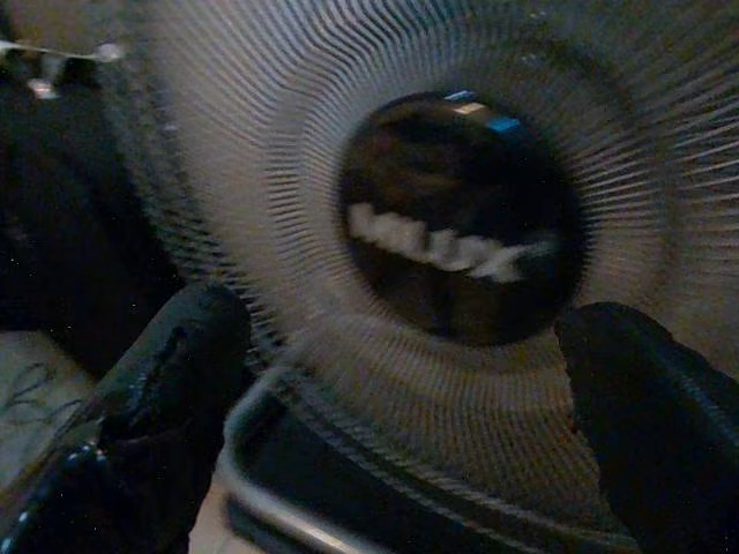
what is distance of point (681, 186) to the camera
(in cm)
13.0 cm
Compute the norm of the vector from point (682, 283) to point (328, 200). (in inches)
5.5 in
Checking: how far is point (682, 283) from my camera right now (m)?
0.142 m
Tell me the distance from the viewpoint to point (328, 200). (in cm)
21.3 cm
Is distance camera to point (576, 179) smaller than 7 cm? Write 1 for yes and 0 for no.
0
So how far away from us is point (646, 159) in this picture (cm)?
13.1 cm
